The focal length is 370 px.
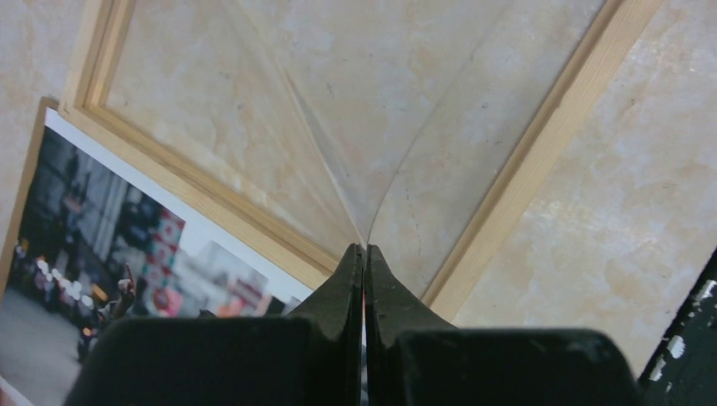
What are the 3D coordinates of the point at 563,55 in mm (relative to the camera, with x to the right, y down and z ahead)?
(108, -80, 197)

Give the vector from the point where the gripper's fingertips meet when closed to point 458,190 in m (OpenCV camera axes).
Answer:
(0.057, -0.027, 0.073)

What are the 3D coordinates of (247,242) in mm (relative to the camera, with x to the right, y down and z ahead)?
(-85, 28, 264)

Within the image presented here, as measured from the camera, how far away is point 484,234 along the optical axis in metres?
0.213

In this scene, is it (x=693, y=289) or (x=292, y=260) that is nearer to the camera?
(x=693, y=289)

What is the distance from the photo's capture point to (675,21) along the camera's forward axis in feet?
0.593

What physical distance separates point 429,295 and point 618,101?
6.86 inches

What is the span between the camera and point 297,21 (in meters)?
0.241

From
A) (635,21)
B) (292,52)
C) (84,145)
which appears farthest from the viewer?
(84,145)

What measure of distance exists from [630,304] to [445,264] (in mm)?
103

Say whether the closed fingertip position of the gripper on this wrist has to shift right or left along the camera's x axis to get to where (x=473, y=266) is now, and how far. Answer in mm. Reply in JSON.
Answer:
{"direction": "right", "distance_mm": 65}

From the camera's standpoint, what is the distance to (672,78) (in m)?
0.183

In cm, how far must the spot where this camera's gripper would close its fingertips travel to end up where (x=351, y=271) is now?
3.9

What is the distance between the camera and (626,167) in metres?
0.194

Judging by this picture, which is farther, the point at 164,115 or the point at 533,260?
the point at 164,115

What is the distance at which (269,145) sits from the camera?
25.7 cm

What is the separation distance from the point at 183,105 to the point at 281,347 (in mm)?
281

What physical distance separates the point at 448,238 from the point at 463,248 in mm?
13

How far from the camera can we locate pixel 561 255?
20.9 cm

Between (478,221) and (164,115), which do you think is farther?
(164,115)

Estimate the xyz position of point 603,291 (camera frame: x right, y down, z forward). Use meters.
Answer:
(0.135, 0.050, 0.204)

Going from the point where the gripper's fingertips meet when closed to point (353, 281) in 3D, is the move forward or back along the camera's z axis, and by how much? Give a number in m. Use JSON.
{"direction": "back", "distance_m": 0.044}

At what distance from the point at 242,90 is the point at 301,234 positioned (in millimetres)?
111

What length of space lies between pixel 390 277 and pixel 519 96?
154 millimetres

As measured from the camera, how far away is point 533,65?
202 millimetres

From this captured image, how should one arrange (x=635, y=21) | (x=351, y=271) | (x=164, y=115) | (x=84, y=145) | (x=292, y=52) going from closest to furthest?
(x=351, y=271), (x=635, y=21), (x=292, y=52), (x=164, y=115), (x=84, y=145)

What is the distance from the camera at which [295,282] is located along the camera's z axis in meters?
0.257
